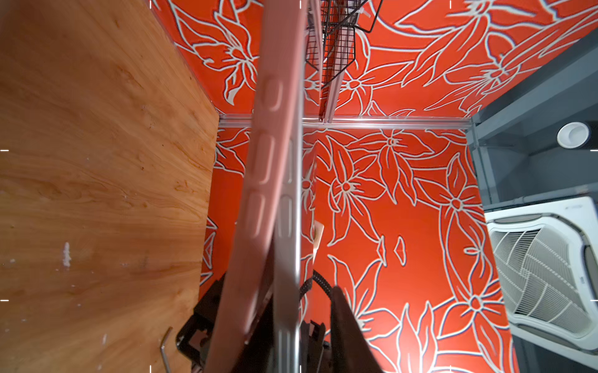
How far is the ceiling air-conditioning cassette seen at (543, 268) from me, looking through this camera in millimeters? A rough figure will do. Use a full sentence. The depth of the ceiling air-conditioning cassette seen at (543, 268) is 1504 mm.
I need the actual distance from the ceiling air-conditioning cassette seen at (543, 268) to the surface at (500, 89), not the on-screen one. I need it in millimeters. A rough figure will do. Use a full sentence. A straight line from the ceiling air-conditioning cassette seen at (543, 268) to the surface at (500, 89) would be 1650 mm long.
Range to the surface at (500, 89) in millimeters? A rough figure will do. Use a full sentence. The camera is separated from the surface at (500, 89) by 643 mm.
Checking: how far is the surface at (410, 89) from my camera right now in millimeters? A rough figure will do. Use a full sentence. The range from the camera to the surface at (410, 89) is 655 mm.
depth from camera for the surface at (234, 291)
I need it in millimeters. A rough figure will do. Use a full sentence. The camera sees the surface at (234, 291) at a depth of 60 mm.
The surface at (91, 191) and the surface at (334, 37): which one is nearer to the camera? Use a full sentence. Looking at the surface at (91, 191) and the surface at (334, 37), what sits nearer the lens is the surface at (91, 191).
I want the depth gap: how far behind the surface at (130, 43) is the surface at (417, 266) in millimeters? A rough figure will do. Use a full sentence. In this image, the surface at (417, 266) is behind the surface at (130, 43) by roughly 335 mm.
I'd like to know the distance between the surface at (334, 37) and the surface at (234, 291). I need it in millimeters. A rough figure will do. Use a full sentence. The direct distance between the surface at (334, 37) and the surface at (234, 291) works out to 530 mm.
